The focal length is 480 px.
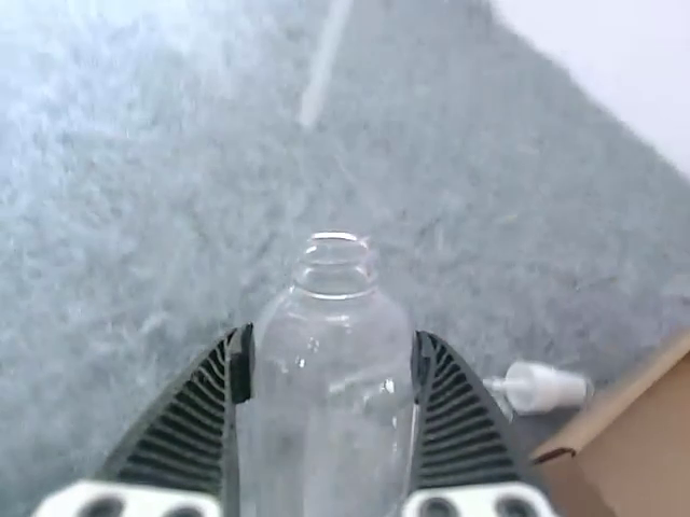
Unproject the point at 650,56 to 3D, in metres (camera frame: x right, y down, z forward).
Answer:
(0.245, -0.169, 0.404)

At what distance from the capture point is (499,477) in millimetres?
83

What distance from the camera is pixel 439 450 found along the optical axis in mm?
88

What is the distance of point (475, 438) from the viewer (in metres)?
0.09

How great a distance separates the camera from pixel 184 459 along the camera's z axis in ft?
0.28

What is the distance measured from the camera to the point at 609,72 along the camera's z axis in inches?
16.84

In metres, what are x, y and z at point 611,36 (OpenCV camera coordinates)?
(0.219, -0.191, 0.416)

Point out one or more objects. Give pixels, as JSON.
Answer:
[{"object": "clear open-necked bottle", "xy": [332, 323]}]

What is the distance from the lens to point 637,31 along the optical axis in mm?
402

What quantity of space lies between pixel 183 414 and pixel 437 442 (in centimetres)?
4.9

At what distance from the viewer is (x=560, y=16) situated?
0.44 metres

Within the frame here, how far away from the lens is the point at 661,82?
407 mm
